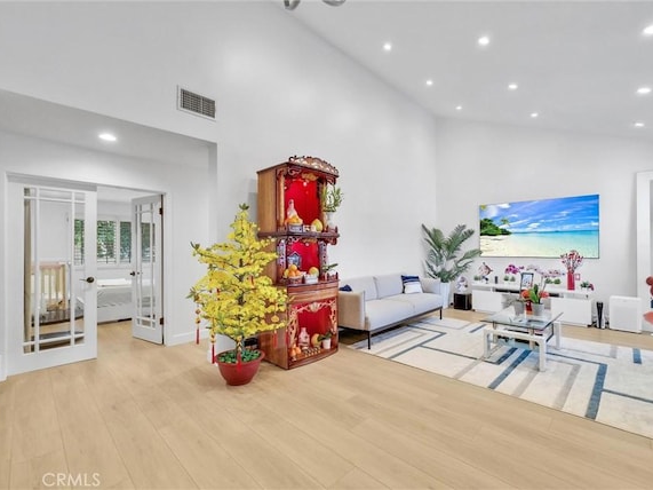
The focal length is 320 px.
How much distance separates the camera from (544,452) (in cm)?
201

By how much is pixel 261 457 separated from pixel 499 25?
4.80 meters

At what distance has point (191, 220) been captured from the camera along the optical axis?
481cm

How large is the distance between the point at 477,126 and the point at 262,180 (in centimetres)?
528

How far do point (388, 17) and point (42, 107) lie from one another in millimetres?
3992

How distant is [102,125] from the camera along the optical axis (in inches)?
126

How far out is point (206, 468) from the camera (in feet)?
6.36

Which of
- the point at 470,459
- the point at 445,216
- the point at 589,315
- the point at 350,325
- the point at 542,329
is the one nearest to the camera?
the point at 470,459

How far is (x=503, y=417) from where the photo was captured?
7.99ft

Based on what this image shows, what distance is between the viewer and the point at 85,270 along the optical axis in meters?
3.92

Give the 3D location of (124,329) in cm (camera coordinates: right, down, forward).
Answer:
(-337, 141, 538)

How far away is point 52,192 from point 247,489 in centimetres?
391

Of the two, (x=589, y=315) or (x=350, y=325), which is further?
(x=589, y=315)

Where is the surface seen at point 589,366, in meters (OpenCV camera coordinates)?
(2.91, 1.35, 3.41)

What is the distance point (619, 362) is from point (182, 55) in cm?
597

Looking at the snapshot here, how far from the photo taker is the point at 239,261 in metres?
3.27

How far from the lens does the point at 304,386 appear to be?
3069 mm

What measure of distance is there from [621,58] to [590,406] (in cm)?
352

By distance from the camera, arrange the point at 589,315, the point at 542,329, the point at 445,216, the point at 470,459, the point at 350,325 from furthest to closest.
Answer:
1. the point at 445,216
2. the point at 589,315
3. the point at 350,325
4. the point at 542,329
5. the point at 470,459

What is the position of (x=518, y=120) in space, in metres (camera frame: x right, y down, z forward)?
(3.64, -2.34, 5.87)

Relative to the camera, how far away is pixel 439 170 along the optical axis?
7442 mm

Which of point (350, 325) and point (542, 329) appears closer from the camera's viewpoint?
point (542, 329)

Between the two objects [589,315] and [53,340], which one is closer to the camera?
[53,340]
